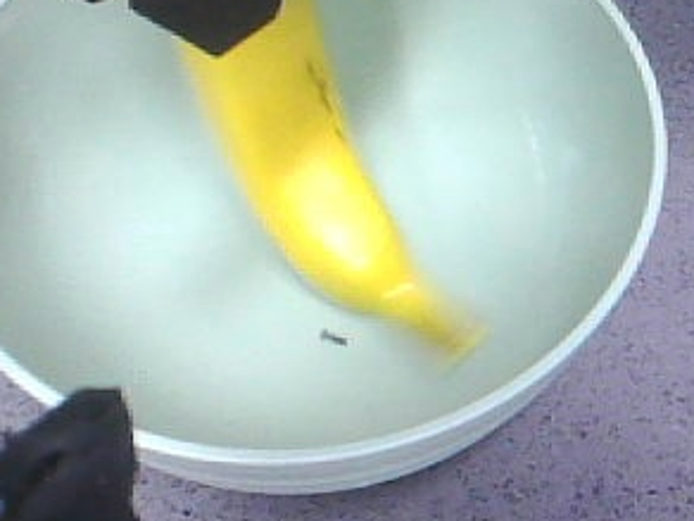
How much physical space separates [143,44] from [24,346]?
12.6cm

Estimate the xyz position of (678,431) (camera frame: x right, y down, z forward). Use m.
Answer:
(0.104, 0.054, 0.365)

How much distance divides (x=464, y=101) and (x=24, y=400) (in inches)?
6.62

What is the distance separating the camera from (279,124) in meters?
0.332

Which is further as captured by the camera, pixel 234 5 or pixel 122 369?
pixel 122 369

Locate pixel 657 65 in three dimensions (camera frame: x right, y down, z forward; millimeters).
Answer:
(120, -76, 444)

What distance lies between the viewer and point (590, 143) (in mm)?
343

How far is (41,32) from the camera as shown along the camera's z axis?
1.127ft

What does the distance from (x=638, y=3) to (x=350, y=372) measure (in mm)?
206

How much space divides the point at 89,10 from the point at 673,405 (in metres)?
0.218

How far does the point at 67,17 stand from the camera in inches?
13.82

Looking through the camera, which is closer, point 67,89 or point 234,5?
point 234,5

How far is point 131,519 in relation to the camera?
0.115 meters

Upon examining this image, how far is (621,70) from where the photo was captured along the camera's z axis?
0.328m

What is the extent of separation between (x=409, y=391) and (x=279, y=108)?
92 millimetres

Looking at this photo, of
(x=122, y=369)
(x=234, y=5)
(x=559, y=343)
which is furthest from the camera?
(x=122, y=369)

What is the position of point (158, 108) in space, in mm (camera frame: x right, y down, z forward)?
(-62, -50, 389)

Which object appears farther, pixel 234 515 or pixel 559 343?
pixel 234 515

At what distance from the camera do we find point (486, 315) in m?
0.358

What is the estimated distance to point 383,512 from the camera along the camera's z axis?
353 millimetres

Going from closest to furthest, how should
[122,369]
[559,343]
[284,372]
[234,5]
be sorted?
[234,5]
[559,343]
[122,369]
[284,372]

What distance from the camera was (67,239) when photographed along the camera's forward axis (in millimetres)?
349

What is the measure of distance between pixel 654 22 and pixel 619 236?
18.3 cm
